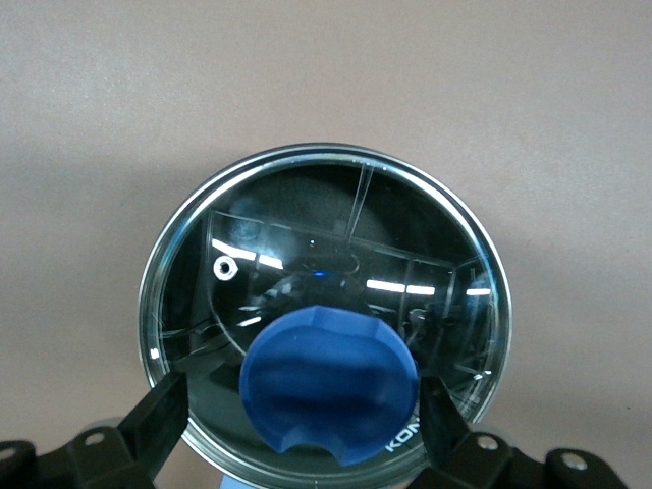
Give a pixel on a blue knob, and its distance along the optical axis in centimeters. <328, 382>, 13.4 cm
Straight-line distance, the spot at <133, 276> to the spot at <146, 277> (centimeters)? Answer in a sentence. In the real scene, the spot at <133, 276> and the spot at <146, 277> are separated by 9.7 cm, point to point.
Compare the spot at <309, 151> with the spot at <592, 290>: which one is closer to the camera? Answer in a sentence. Comparing the spot at <309, 151> and the spot at <592, 290>, the smaller distance from the camera belongs to the spot at <309, 151>.
